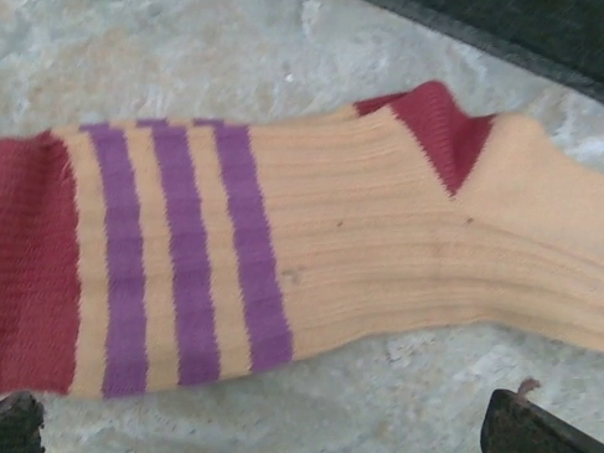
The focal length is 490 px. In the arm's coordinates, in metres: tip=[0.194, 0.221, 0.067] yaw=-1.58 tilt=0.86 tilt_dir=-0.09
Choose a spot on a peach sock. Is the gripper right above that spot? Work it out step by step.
Peach sock: pixel (321, 252)
Where the gripper would land: (242, 428)
Offset right in the picture ≈ 0.026 m
Offset up in the picture ≈ 0.053 m
Picture right, in the arm's axes = (cos(yaw), sin(yaw)) = (cos(-1.58), sin(-1.58)) = (-0.009, -1.000)
Picture up, in the arm's axes = (-sin(yaw), cos(yaw)) = (1.000, -0.009)
Move = offset right · picture right + offset up · picture up = 0.026 · (-0.009, -1.000) + 0.053 · (1.000, -0.009) = (0.053, -0.026) m
Target = tip + move = (0.194, 0.221) + (0.053, -0.026) = (0.247, 0.195) m
Distance to move = √(0.053² + (-0.026)²) = 0.059 m
Lined up (within 0.02 m)? 0.059 ≥ 0.02, so no
